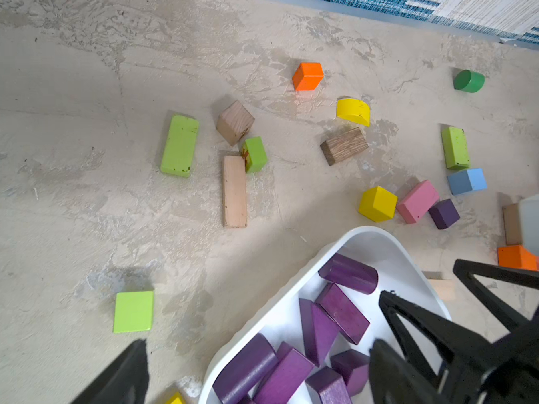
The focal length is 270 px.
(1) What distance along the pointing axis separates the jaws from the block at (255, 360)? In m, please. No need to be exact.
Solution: 0.09 m.
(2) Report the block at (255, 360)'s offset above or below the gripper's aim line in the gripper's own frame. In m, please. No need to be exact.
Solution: Down by 0.14 m.
